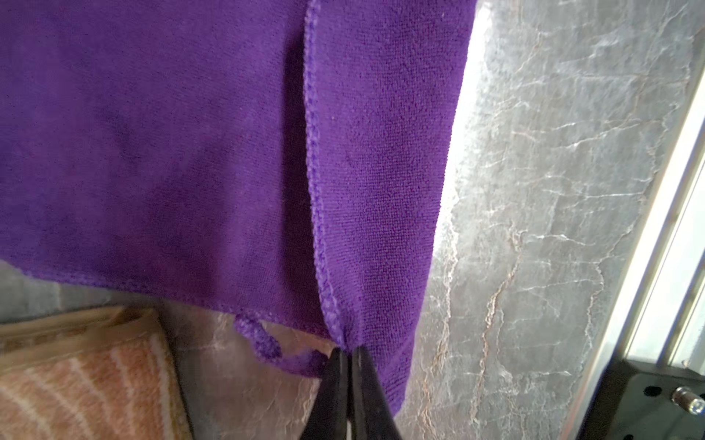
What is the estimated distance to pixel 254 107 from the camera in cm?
9.9

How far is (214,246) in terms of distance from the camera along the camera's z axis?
113 millimetres

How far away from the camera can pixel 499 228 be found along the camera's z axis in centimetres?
12.6

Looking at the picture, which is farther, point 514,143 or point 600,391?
point 600,391

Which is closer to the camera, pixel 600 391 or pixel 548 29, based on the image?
pixel 548 29

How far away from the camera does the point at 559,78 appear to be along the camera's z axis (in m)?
0.115

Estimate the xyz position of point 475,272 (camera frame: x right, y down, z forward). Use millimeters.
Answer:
(66, 27, 130)

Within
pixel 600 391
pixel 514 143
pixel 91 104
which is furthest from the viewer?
pixel 600 391

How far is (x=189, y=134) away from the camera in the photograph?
0.328 ft

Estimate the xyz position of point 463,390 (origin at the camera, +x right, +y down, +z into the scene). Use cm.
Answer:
(6.5, 9.3, 14.2)

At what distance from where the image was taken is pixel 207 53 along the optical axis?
0.094m

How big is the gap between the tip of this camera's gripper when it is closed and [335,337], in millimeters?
9

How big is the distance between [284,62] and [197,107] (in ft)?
0.126

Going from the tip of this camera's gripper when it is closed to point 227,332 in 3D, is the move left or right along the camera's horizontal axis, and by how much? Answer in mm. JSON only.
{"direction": "left", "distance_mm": 63}

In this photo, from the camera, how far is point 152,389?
0.112 meters

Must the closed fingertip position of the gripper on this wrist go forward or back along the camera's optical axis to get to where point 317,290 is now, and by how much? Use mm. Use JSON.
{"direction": "forward", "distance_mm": 25}

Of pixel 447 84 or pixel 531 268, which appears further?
pixel 531 268

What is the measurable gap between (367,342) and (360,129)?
3.30 inches

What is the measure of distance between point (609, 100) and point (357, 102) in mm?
124

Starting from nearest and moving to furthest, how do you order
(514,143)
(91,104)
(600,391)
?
(91,104)
(514,143)
(600,391)

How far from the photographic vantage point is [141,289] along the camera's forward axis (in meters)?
0.116

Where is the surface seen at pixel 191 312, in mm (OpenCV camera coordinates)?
(-79, 44, 123)

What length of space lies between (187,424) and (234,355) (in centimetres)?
4.1

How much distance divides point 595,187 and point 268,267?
16.8 centimetres

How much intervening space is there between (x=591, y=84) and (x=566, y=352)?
134 millimetres

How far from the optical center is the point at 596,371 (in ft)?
0.475

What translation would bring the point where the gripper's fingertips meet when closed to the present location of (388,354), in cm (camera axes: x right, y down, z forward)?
(1.7, 0.5, 1.2)
